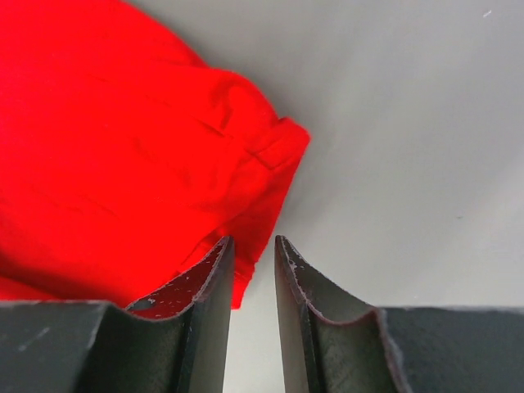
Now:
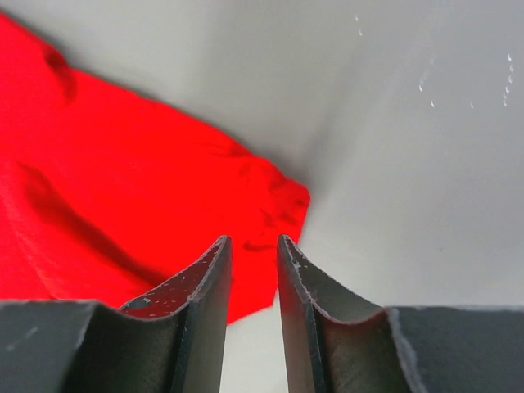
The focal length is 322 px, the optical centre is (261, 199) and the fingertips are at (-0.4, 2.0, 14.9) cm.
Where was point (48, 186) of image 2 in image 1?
out of view
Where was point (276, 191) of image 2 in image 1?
[263, 131]
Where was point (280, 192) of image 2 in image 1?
[269, 134]
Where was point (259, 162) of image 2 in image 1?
[239, 82]
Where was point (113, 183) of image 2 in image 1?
out of view
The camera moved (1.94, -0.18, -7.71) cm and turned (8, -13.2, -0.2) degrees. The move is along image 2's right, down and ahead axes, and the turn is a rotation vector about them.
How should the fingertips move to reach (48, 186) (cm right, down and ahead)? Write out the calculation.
Same point in image 1: out of view, so can't triangulate
Depth: about 22.0 cm
Right of the camera: about -14.8 cm
Down from the camera: about -0.9 cm
From the fingertips = (right, down, depth) - fingertips = (-14.8, -0.9, 22.0) - (-0.4, 2.0, 14.9) = (-14.4, -2.9, 7.1) cm
Between the fingers? no
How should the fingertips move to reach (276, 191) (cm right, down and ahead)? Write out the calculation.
Same point in image 1: (263, 131)
Lens distortion: small
With the camera's turn undone = (263, 131) rotated by (-8, 13.2, 0.2) degrees = (338, 176)
Disparity in x = 338 - 276 = 62 px
Pixels from centre = 338 - 261 = 77 px
Depth = (focal length * move right - pixels from centre * move ahead) / disparity = (322 * 1.94 - 77 * (-7.71)) / 62 = (624.68 - (-593.67)) / 62 = 1218.35 / 62 = 19.7 cm
Right of the camera = (x - centre x) * depth / focal length = (276 - 261) * 19.7 / 322 = 0.9 cm
Down from the camera = (y - centre y) * depth / focal length = (191 - 199) * 19.7 / 322 = -0.5 cm
From the fingertips = (right, down, depth) - fingertips = (0.9, -0.5, 19.7) - (-0.4, 2.0, 14.9) = (1.3, -2.5, 4.8) cm
Between the fingers? no
